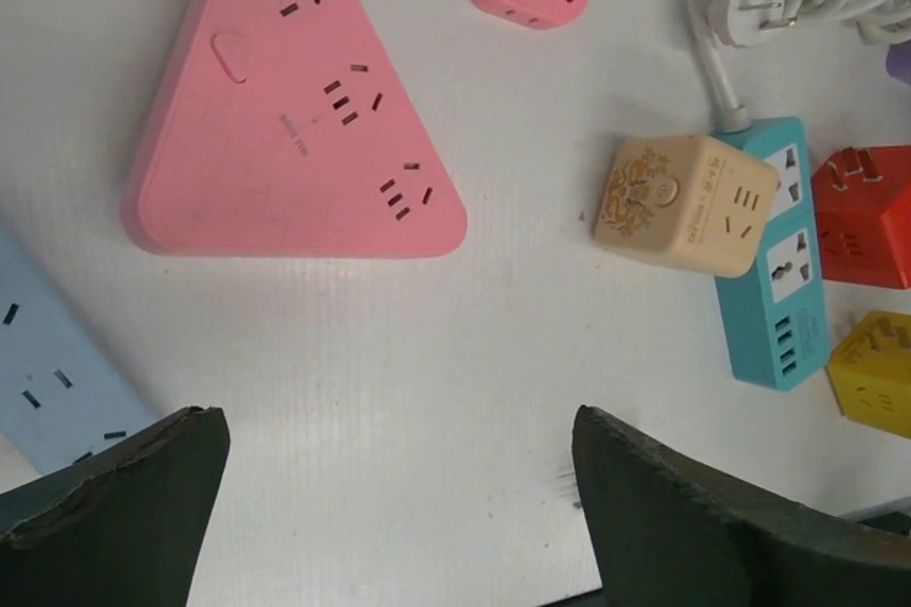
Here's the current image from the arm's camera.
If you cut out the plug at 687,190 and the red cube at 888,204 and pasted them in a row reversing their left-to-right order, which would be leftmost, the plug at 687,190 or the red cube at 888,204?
The red cube.
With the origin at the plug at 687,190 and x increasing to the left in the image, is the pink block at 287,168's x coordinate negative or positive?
Positive.
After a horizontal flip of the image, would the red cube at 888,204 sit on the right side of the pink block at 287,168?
No.
